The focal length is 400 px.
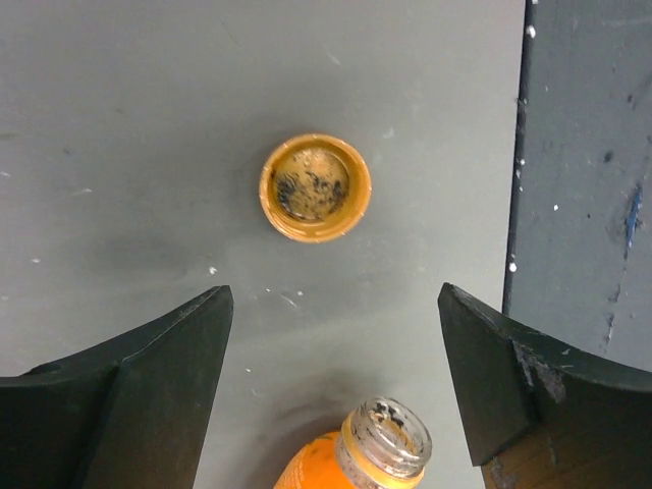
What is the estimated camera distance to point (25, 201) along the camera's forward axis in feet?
0.453

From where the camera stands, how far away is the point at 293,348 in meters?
0.187

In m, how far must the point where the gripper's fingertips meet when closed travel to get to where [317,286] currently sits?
0.028

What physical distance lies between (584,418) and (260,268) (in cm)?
12.7

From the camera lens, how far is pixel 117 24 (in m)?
0.123

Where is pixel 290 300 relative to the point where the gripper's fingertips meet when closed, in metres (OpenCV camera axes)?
(-0.019, 0.005, 0.027)

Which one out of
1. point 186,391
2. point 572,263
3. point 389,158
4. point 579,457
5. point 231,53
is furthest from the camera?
point 572,263

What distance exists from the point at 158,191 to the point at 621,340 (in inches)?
9.98

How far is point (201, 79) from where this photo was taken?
134mm

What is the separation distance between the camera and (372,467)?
6.44 inches

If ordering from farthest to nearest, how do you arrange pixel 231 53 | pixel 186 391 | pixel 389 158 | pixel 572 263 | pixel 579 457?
1. pixel 572 263
2. pixel 389 158
3. pixel 231 53
4. pixel 186 391
5. pixel 579 457

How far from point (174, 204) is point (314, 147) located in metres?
0.057

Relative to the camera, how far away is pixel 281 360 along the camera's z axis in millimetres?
189

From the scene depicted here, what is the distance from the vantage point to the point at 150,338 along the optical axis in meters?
0.095

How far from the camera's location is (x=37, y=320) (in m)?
0.156

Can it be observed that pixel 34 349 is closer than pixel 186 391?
No

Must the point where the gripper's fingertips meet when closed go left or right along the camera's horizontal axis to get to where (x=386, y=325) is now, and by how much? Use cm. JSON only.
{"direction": "right", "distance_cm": 2.6}

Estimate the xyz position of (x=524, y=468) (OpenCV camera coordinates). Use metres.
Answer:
(0.041, 0.047, 0.083)

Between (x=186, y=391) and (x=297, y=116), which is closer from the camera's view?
(x=186, y=391)

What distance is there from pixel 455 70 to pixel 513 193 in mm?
61

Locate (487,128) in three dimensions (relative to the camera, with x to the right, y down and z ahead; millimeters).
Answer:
(64, -47, 162)

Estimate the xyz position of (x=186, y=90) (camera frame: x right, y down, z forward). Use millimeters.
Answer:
(-49, -53, 134)

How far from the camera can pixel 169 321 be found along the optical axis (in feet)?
0.351

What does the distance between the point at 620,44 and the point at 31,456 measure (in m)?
0.217

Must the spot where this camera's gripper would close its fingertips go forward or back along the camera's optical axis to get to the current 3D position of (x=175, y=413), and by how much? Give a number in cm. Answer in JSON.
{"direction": "back", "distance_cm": 4.9}

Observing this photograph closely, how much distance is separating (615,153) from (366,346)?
144 mm

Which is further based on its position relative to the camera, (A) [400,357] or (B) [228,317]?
(A) [400,357]
